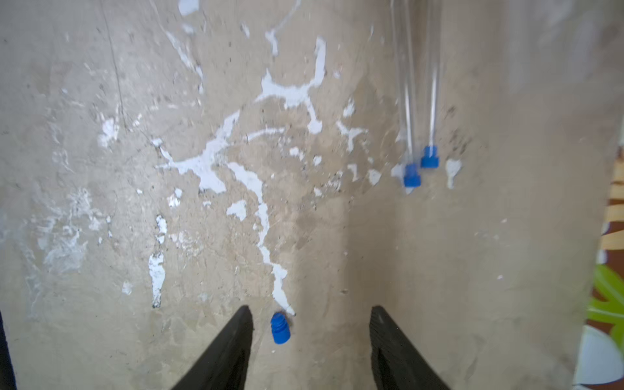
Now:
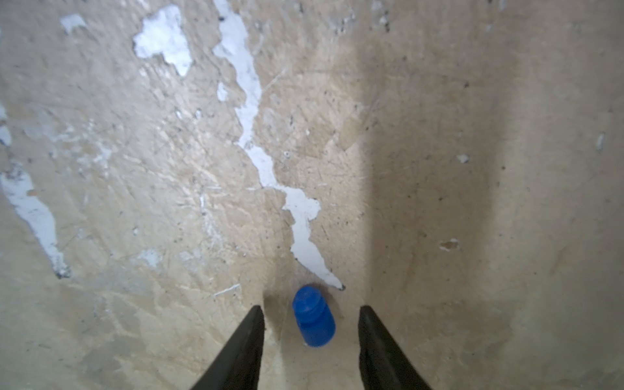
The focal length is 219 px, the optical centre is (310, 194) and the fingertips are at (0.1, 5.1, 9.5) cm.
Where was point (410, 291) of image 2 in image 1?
[327, 317]
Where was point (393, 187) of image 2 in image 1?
[318, 264]
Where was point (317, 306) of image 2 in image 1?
[282, 323]
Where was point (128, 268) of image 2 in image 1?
[190, 302]
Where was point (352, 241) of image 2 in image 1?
[300, 289]
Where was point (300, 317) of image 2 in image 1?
[273, 327]
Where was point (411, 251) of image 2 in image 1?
[327, 295]
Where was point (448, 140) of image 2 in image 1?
[339, 246]
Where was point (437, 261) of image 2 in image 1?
[339, 300]
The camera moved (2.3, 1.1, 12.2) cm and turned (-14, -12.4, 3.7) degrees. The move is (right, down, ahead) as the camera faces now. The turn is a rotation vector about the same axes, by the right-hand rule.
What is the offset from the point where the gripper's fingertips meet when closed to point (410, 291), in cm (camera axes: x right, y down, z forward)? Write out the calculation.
Match in image 1: (327, 317)
Lens distortion: small, but non-square pixels can throw off triangulation
Estimated depth ≈ 10.9 cm
Right of the camera ≈ 5.0 cm
Down from the camera ≈ 4.5 cm
Offset = (right, down, depth) - fingertips = (5.0, 4.5, 10.9) - (0.1, 5.1, 9.5) = (4.9, -0.6, 1.4) cm
Between the fingers? no
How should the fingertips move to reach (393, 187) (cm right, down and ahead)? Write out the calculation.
Match in image 1: (318, 264)
Lens distortion: small
Without the rotation = (318, 264) rotated by (14, 12.4, -3.7) degrees = (368, 207)
Disparity in x = 368 - 393 = -25 px
Pixels from centre = 368 - 310 = 58 px
Depth = (focal length × move right - pixels from centre × move ahead) / disparity = (219 × 2.3 - 58 × 12.2) / (-25) = (503.7 - 707.6) / (-25) = -203.9 / (-25) = 8.2 cm
Right of the camera = (x - centre x) × depth / focal length = (393 - 310) × 8.2 / 219 = 3.1 cm
Down from the camera = (y - centre y) × depth / focal length = (187 - 194) × 8.2 / 219 = -0.3 cm
Offset = (right, down, depth) - fingertips = (3.1, -0.3, 8.2) - (0.1, 5.1, 9.5) = (3.0, -5.4, -1.3) cm
Between the fingers? no
